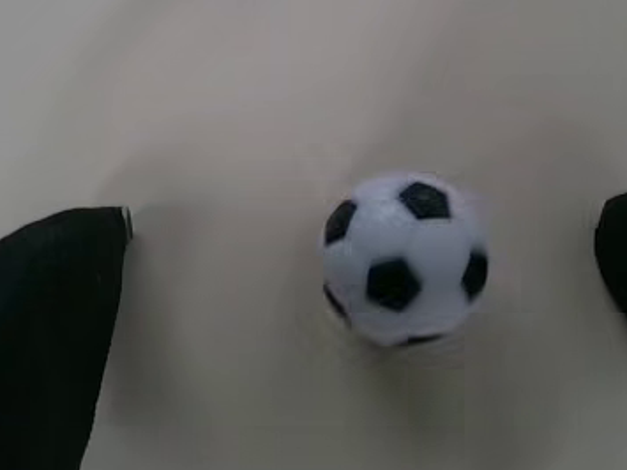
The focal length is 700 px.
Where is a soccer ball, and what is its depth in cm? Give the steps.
Position in the image: (405, 241)
Endpoints: (406, 174), (406, 343)
Span in pixels = 343 − 174 = 169 px
True span ≈ 2.2 cm
Depth = focal length × true span / span in pixels = 700 × 2.2 / 169 = 9.1 cm
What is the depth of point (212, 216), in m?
0.105
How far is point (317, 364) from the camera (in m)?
0.096
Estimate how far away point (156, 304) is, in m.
0.100
